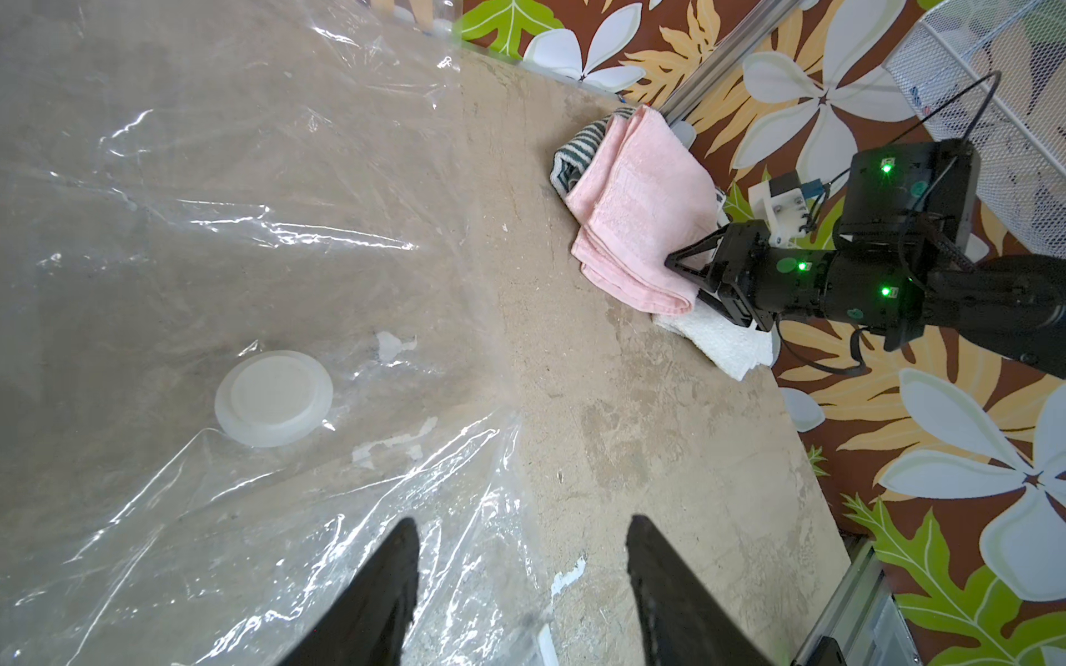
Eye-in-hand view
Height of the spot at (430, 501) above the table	0 cm
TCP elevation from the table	18 cm
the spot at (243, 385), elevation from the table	2 cm
